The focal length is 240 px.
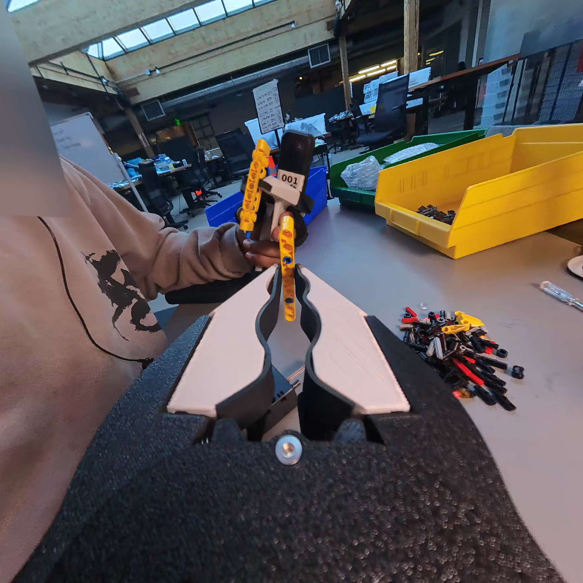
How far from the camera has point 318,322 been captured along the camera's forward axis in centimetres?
9.3

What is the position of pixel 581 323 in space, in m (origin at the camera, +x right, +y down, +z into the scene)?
(0.260, 0.029, 0.219)

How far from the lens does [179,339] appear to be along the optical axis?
0.08 m

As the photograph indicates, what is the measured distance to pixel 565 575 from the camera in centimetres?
11.6

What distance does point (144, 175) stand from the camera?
310.9cm

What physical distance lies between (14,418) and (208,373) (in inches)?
7.72

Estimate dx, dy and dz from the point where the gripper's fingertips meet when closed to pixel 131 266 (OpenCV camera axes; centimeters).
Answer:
(-25.2, -2.5, 23.2)

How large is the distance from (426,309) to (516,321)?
0.08 metres

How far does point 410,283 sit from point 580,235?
0.23 metres

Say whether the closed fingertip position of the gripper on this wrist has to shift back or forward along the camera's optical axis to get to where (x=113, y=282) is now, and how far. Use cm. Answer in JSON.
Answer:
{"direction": "forward", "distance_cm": 14.9}

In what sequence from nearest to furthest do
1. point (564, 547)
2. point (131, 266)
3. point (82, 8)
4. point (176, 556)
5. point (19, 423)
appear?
point (176, 556) → point (564, 547) → point (19, 423) → point (131, 266) → point (82, 8)

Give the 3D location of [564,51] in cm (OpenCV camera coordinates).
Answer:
(378.8, -332.1, 338.8)

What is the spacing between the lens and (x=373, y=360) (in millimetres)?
77

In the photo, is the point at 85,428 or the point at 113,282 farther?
the point at 113,282

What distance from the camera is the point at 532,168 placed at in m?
0.28

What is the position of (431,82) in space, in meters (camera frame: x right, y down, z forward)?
(1.495, -2.237, 2.622)

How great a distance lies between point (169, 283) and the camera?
1.380ft

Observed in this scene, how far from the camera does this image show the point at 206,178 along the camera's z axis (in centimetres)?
471.1

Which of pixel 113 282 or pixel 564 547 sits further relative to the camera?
pixel 113 282

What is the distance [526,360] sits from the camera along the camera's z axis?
0.20 meters

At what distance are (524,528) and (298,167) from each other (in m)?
0.36

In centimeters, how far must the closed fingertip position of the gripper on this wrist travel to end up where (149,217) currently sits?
37.6

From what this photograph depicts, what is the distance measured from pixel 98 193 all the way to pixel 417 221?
0.46 meters

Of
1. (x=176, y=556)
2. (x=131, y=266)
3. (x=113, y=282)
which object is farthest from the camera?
(x=131, y=266)

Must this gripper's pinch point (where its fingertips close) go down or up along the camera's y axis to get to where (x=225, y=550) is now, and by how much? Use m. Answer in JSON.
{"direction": "down", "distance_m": 0.056}

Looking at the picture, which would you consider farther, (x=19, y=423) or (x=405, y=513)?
(x=19, y=423)

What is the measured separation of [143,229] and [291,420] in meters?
0.37
